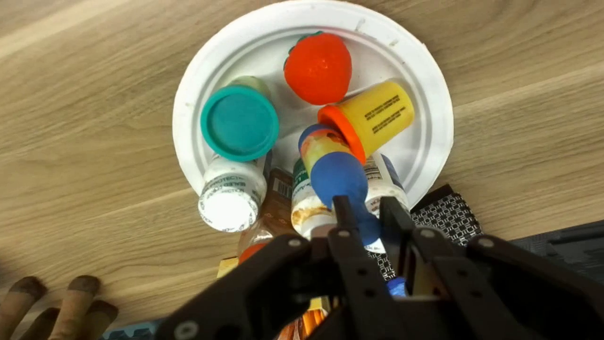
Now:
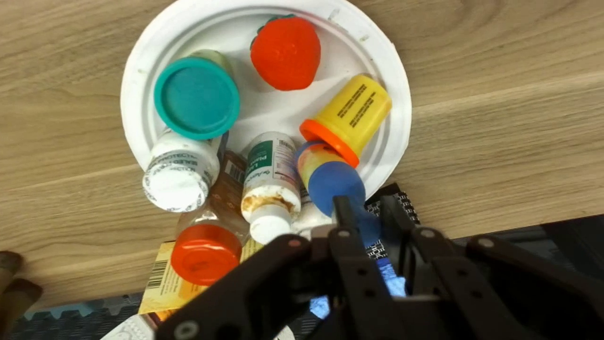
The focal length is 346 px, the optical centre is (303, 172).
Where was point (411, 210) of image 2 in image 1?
[468, 211]
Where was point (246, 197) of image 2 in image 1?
[294, 211]
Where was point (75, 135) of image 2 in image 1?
[138, 165]
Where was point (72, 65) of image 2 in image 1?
[132, 103]
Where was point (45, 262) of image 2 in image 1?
[119, 284]
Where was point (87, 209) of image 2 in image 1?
[152, 232]
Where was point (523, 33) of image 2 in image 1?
[571, 15]
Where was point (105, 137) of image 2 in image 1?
[165, 164]
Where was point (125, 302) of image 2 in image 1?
hidden
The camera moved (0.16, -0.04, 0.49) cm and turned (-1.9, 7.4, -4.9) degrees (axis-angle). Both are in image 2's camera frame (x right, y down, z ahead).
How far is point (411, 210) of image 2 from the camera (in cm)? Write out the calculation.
Same point in image 1: (468, 211)
Lens distortion: small
Without the rotation = (468, 211) rotated by (1.9, -7.4, 4.9) degrees = (412, 209)
Disparity in x = 412 - 411 = 1 px, too small to triangulate
Depth ≈ 29.1 cm
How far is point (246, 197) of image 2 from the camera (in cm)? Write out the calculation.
Same point in image 1: (294, 211)
Lens distortion: small
Without the rotation = (294, 211) rotated by (1.9, -7.4, 4.9) degrees = (246, 197)
Disparity in x = 246 - 246 = 0 px, too small to triangulate
Depth ≈ 23.1 cm
